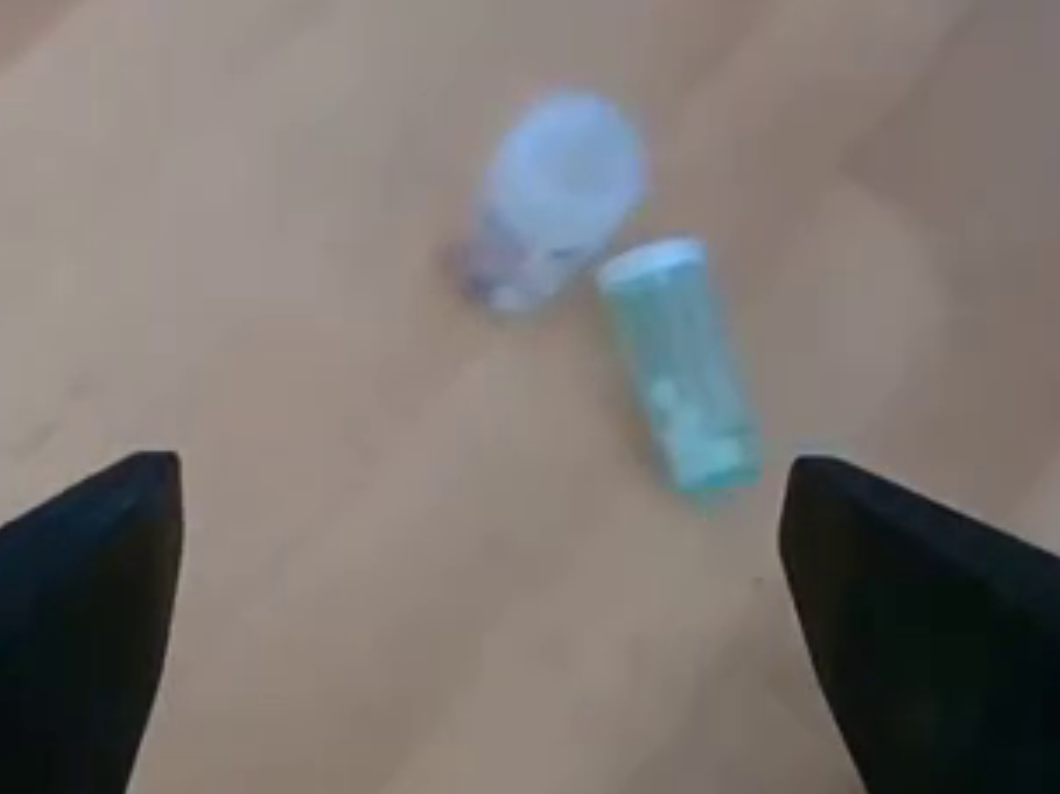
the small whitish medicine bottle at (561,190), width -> about 1.3 in
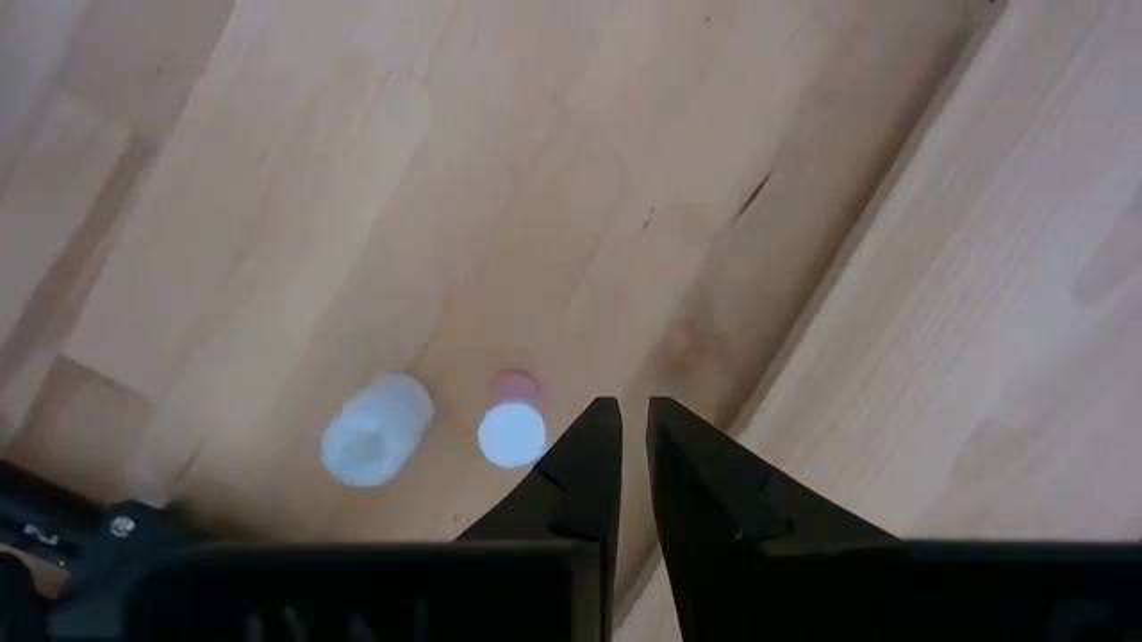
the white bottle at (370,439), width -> about 1.2 in
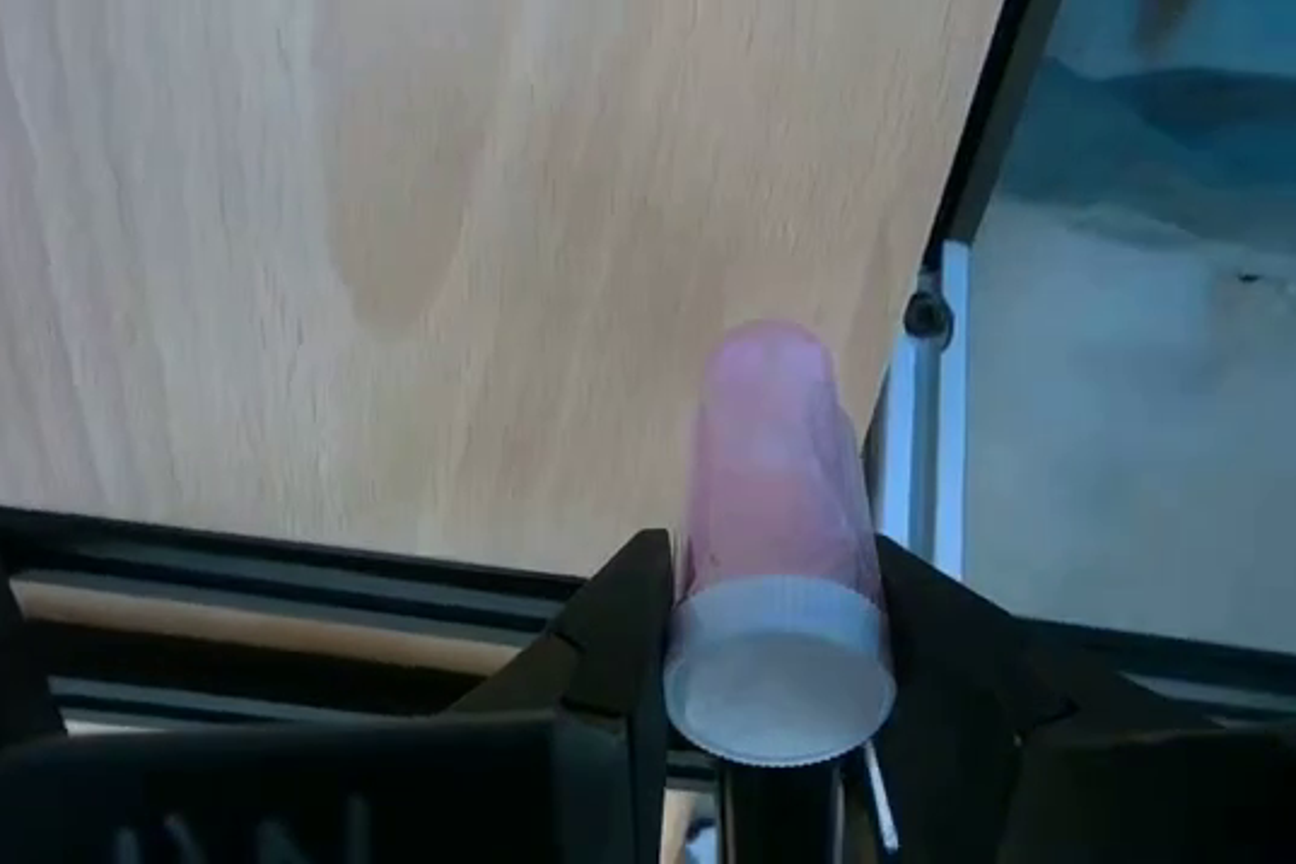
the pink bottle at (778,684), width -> about 0.9 in
